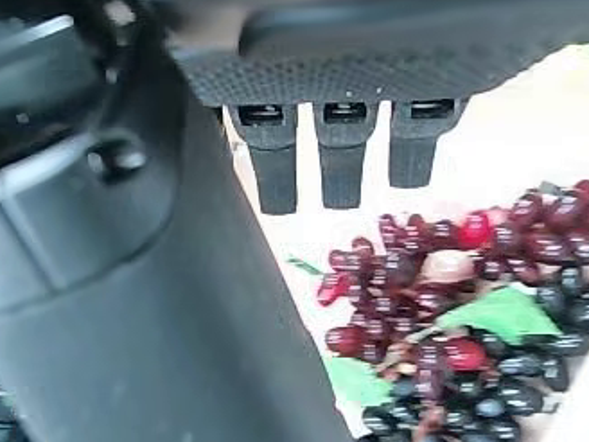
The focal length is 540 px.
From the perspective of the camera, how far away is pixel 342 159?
15.6cm

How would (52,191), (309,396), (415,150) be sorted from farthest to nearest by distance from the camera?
(415,150)
(309,396)
(52,191)

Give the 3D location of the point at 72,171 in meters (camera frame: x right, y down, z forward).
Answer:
(-0.021, -0.005, 0.052)

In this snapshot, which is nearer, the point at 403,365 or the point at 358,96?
the point at 358,96

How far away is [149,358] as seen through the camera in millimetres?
62

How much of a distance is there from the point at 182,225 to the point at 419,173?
0.370 ft

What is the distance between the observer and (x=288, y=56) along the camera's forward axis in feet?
0.218

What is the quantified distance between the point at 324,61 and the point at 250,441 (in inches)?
2.01

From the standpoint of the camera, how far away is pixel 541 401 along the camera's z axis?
26.1cm

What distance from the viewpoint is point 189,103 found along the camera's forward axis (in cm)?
6.3

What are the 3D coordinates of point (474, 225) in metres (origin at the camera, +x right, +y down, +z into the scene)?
(0.095, 0.001, 0.298)

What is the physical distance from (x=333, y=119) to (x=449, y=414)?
0.647ft

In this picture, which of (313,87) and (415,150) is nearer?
(313,87)

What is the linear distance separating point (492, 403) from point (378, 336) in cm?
6.8

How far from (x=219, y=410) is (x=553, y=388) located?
9.45 inches

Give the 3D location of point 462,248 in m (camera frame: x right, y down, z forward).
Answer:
(0.090, 0.014, 0.304)

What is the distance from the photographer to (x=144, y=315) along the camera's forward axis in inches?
2.33

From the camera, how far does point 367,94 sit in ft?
0.298

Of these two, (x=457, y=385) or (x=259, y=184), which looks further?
(x=457, y=385)

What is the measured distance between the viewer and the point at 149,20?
0.187ft

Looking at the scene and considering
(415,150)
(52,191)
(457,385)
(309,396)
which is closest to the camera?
(52,191)

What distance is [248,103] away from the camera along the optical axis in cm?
9.4
